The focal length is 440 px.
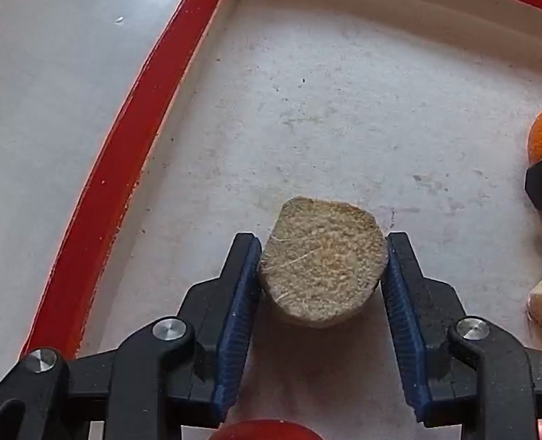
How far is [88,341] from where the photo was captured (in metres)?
0.123

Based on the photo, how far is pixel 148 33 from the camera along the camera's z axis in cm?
16.0

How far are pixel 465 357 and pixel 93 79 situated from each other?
0.153 metres

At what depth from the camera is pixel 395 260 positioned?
0.352 ft

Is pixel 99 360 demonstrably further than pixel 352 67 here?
No

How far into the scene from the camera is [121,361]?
0.259 feet

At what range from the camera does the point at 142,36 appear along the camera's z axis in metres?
0.160

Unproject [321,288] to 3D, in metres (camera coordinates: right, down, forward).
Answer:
(0.012, 0.017, 0.104)

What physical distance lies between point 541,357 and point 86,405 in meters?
0.089

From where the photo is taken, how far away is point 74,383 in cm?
7.7

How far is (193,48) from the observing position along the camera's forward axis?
0.459 ft

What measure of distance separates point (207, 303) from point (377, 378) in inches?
2.32

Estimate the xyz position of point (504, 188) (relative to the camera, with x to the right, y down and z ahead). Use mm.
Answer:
(83, -9, 142)

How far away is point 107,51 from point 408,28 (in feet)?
0.407

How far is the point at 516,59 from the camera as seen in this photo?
160mm

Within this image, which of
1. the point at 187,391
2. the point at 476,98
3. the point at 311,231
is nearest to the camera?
the point at 187,391

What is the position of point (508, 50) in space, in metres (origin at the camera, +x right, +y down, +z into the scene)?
(0.103, -0.071, 0.161)

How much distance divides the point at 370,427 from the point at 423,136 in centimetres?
10.0

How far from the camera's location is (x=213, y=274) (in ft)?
0.433

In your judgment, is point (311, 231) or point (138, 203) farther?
point (138, 203)

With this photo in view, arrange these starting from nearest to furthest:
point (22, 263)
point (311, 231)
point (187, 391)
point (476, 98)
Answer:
point (187, 391)
point (311, 231)
point (22, 263)
point (476, 98)

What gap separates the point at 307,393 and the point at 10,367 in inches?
3.73

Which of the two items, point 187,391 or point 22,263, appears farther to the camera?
point 22,263
